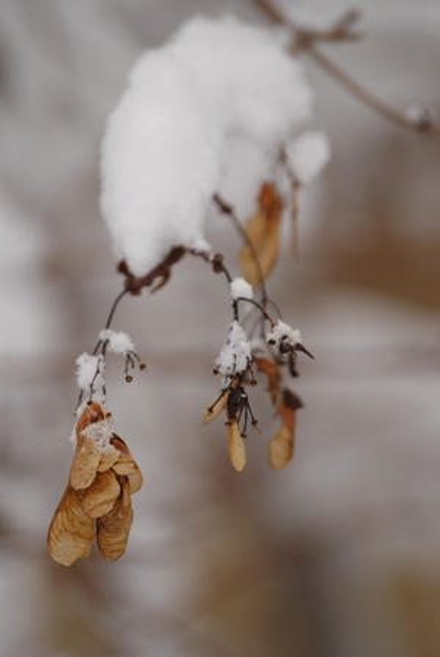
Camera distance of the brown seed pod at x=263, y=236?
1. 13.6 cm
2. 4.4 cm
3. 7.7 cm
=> 1
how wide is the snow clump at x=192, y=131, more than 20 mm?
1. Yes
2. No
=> 1
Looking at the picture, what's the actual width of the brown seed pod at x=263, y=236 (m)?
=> 0.010 m
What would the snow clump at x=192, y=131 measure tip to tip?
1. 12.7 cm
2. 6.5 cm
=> 2
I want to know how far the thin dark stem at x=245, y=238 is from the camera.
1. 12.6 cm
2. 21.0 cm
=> 1
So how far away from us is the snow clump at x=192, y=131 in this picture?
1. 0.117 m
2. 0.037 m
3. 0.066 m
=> 1
